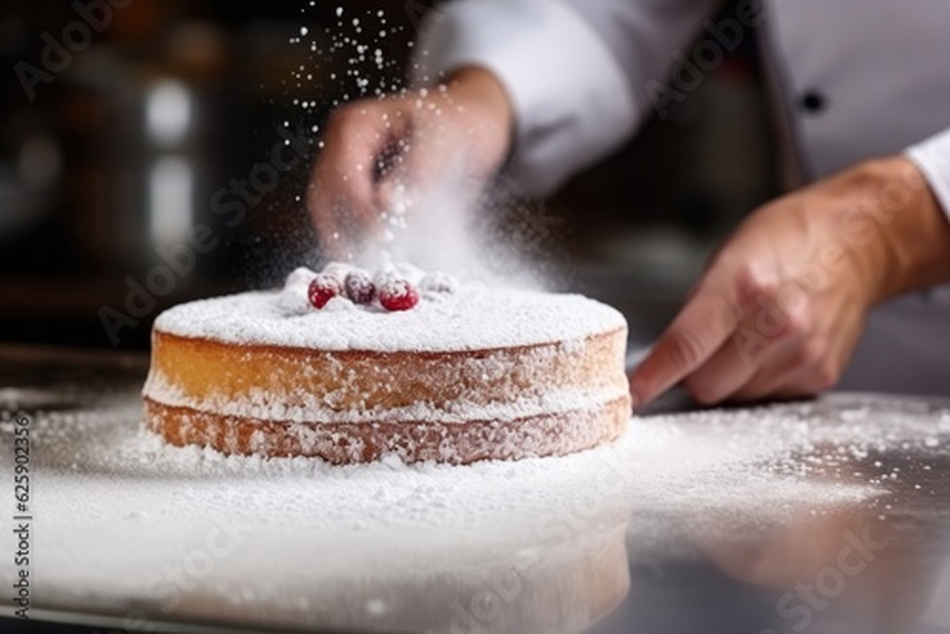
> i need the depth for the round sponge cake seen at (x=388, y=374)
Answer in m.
0.887
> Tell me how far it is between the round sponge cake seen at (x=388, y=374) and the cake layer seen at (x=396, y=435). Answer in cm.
2.6
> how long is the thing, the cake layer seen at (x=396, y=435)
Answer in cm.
20.0
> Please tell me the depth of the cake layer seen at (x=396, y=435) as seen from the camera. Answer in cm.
89.0
